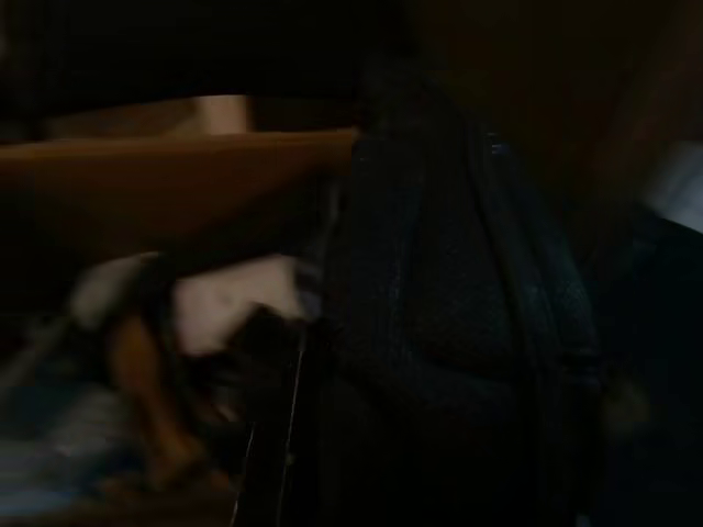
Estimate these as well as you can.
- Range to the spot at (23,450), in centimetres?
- 27.1 cm
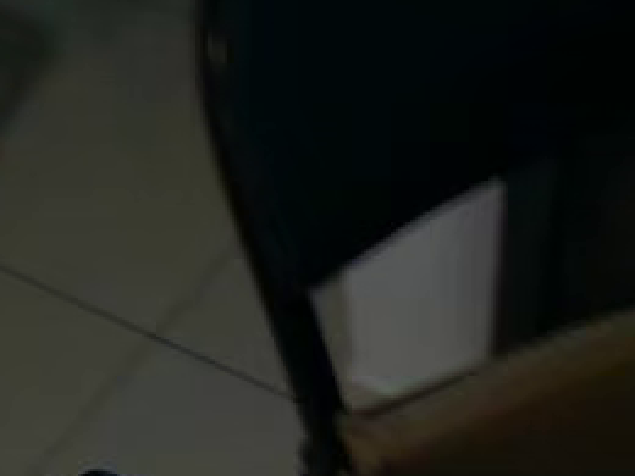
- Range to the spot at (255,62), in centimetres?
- 34.4 cm
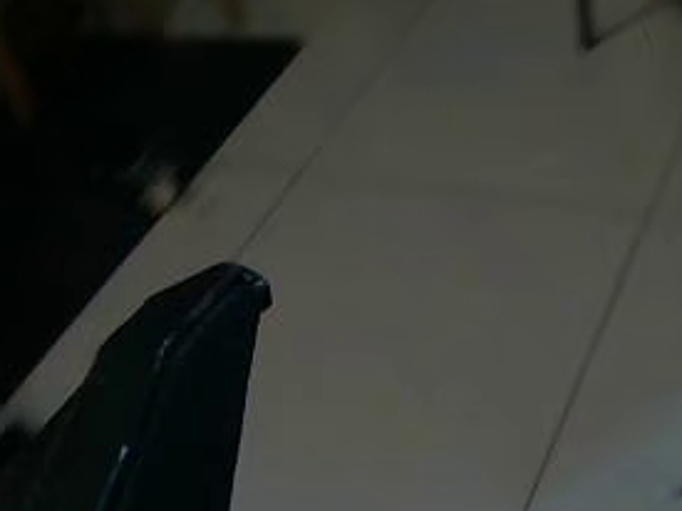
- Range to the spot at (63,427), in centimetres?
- 8.3 cm
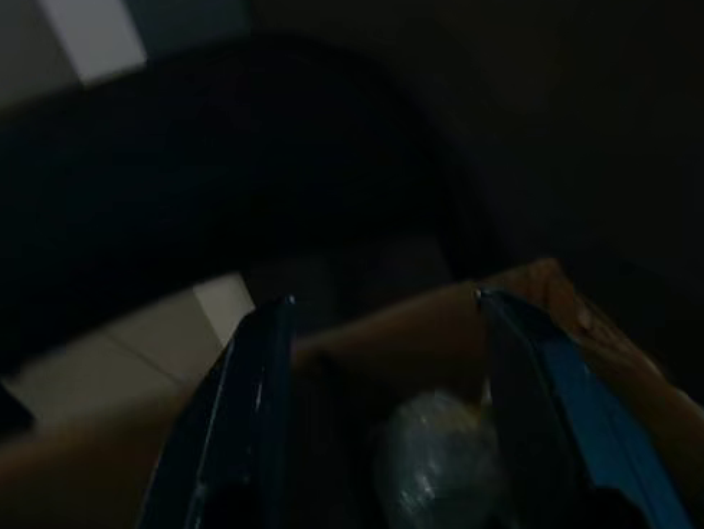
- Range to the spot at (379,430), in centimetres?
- 32.1 cm
